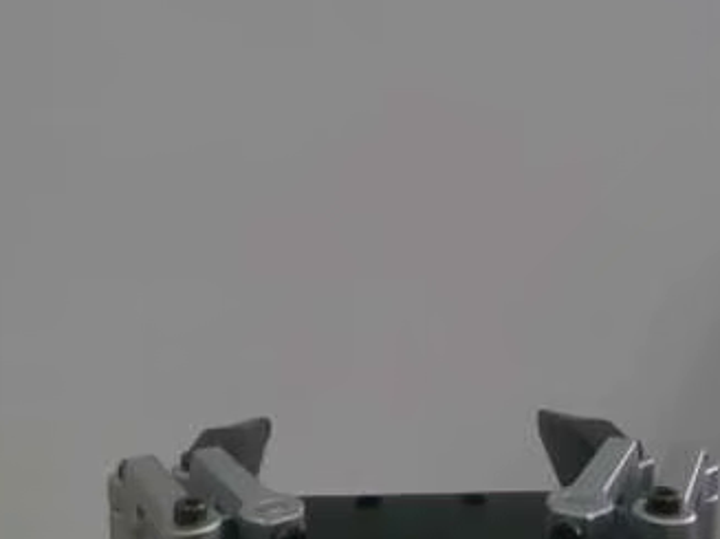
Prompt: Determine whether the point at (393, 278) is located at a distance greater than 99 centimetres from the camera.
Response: No.

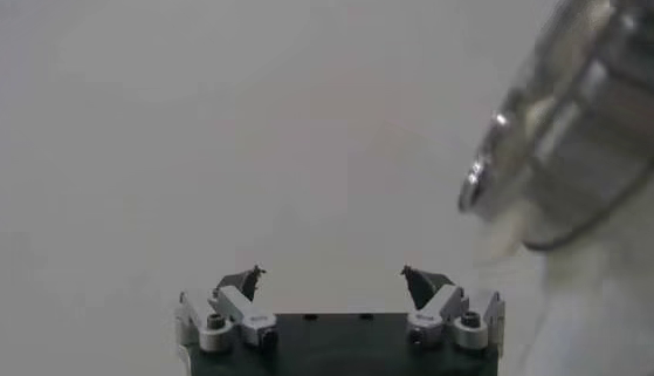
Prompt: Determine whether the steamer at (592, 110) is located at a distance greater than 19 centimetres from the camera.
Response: Yes.

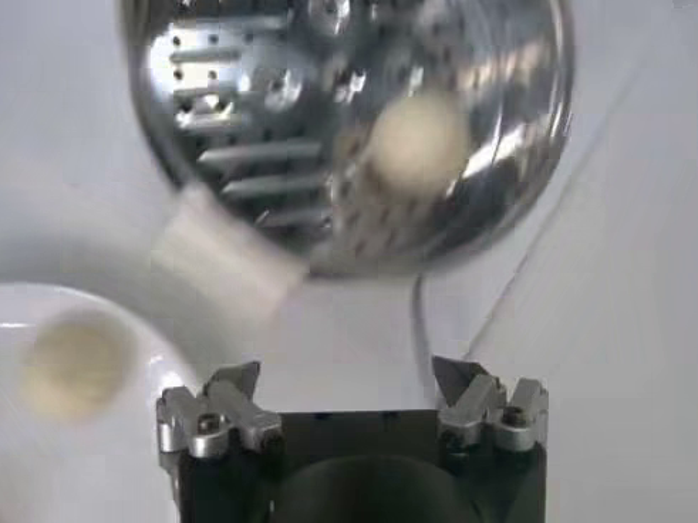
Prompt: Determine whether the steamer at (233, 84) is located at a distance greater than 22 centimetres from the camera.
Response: Yes.

